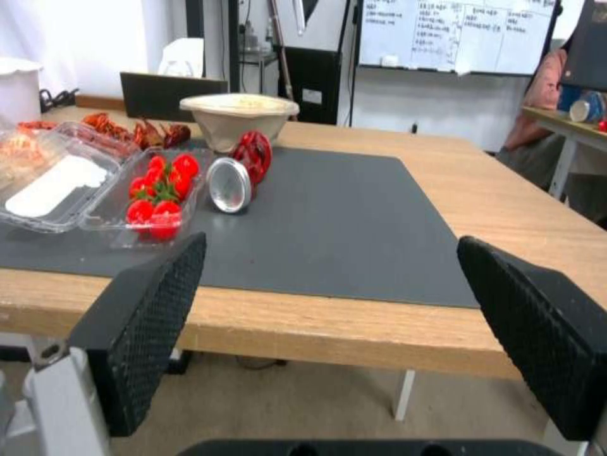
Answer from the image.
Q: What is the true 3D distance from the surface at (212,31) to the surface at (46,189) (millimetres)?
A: About 849 mm apart.
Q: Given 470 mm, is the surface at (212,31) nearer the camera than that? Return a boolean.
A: false
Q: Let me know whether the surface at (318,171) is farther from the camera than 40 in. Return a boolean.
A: false
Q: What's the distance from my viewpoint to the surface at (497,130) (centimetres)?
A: I'd say 282.3 cm.
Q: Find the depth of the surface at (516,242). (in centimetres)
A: That's 33.0 cm.
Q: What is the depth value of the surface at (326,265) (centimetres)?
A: I'd estimate 28.1 cm.
